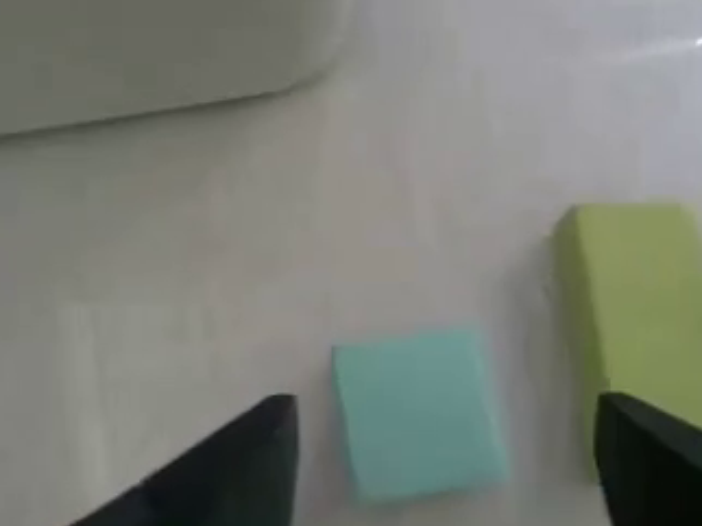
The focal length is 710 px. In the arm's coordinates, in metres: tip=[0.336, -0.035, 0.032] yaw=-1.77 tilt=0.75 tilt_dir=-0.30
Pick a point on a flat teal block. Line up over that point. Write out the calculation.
Flat teal block: at (417, 413)
Where the gripper would land: (430, 472)
Offset right in the picture ≈ -0.002 m
Offset up in the picture ≈ 0.012 m
Picture right, in the arm's axes = (cos(yaw), sin(yaw)) = (cos(-1.77), sin(-1.77)) = (-0.198, -0.980)
Picture up, in the arm's axes = (-sin(yaw), cos(yaw)) = (0.980, -0.198)
Move = offset right × picture right + offset up × picture up = -0.002 × (-0.198, -0.980) + 0.012 × (0.980, -0.198) = (0.012, 0.000) m
Target = tip + move = (0.336, -0.035) + (0.012, 0.000) = (0.348, -0.035) m
Length of the move = √(0.012² + 0.000²) = 0.012 m
Lined up before the move (within 0.02 m)? 0.012 < 0.02, so yes
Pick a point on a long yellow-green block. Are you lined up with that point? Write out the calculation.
Long yellow-green block: at (650, 321)
Where the gripper would land: (430, 472)
Offset right in the picture ≈ 0.048 m
Offset up in the picture ≈ 0.032 m
Picture right, in the arm's axes = (cos(yaw), sin(yaw)) = (cos(-1.77), sin(-1.77)) = (-0.198, -0.980)
Picture up, in the arm's axes = (-sin(yaw), cos(yaw)) = (0.980, -0.198)
Move = offset right × picture right + offset up × picture up = 0.048 × (-0.198, -0.980) + 0.032 × (0.980, -0.198) = (0.022, -0.053) m
Target = tip + move = (0.336, -0.035) + (0.022, -0.053) = (0.358, -0.088) m
Length of the move = √(0.022² + (-0.053)²) = 0.057 m
Lined up (within 0.02 m)? 0.057 ≥ 0.02, so no
